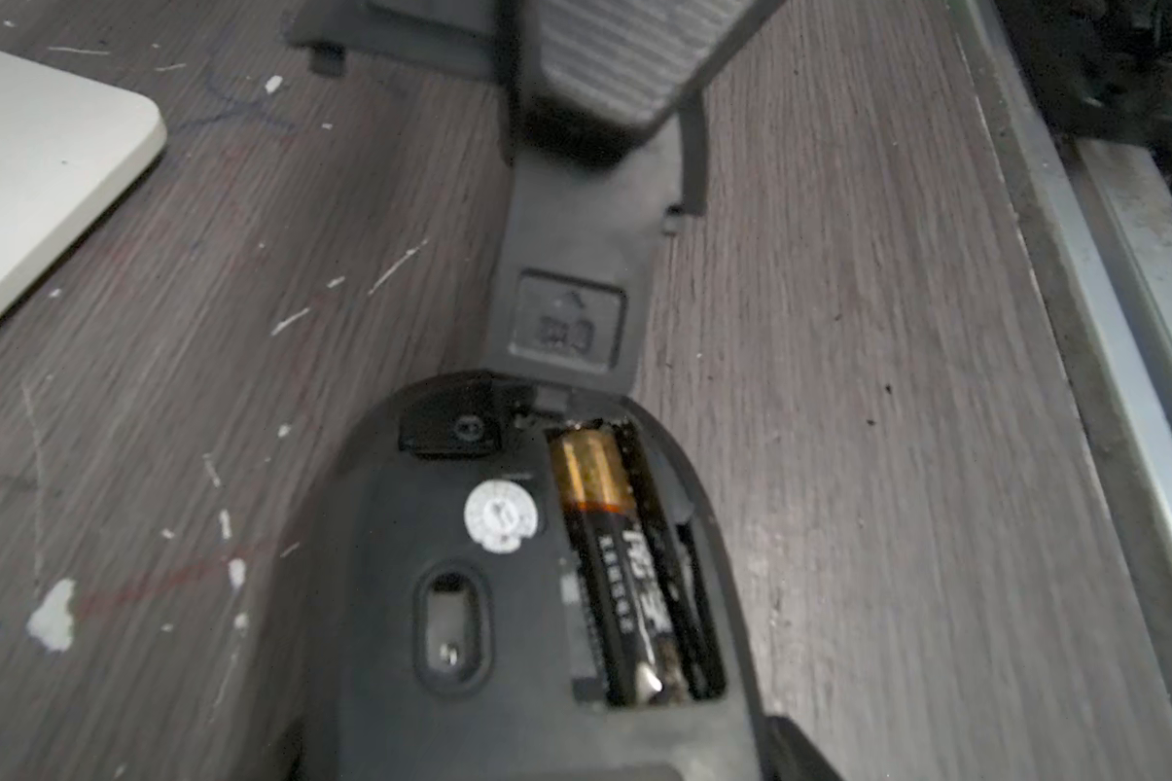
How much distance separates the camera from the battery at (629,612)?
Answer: 0.082 metres
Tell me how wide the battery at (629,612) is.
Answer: 0.010 metres
